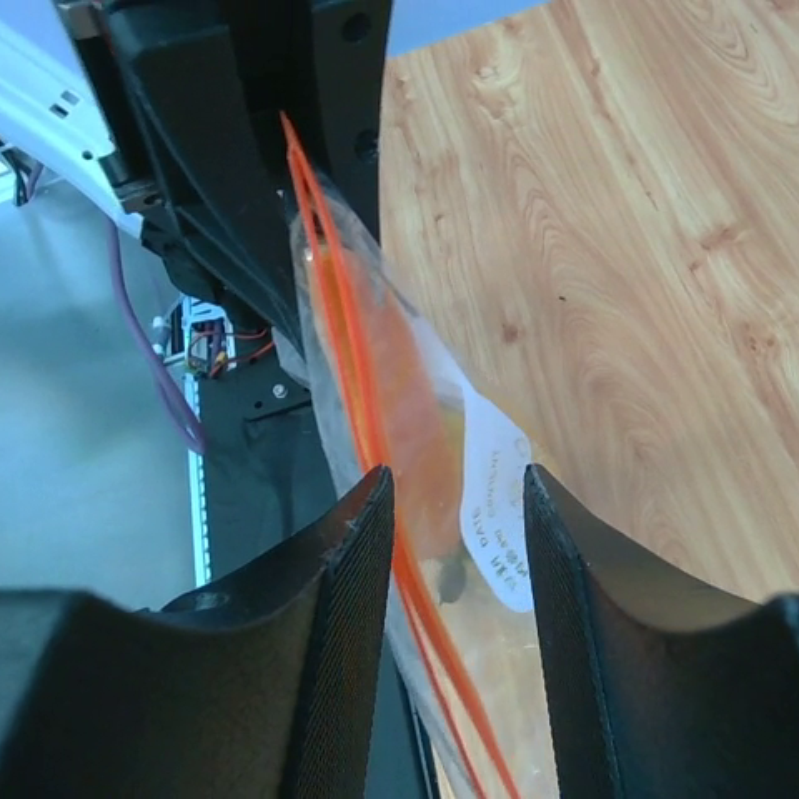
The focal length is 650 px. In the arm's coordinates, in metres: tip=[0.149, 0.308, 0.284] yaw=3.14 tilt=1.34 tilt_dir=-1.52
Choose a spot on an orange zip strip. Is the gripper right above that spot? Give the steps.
Orange zip strip: pixel (310, 200)
Spot straight below the gripper: (552, 629)
Gap right in the image ≈ -0.037 m
Gap up in the image ≈ 0.077 m
Image right, in the arm's axes = (cos(yaw), sin(yaw)) = (cos(3.14), sin(3.14)) = (-1.000, 0.002)
Image up, in the arm's axes = (-sin(yaw), cos(yaw)) = (-0.002, -1.000)
Move = gap right × image right + gap up × image up = -0.037 × (-1.000, 0.002) + 0.077 × (-0.002, -1.000) = (0.037, -0.077) m
New position = tip + move = (0.149, 0.308) + (0.037, -0.077) = (0.186, 0.231) m
Length of the move = √(0.037² + (-0.077)²) = 0.085 m
Lined up (within 0.02 m)? 0.085 ≥ 0.02, so no
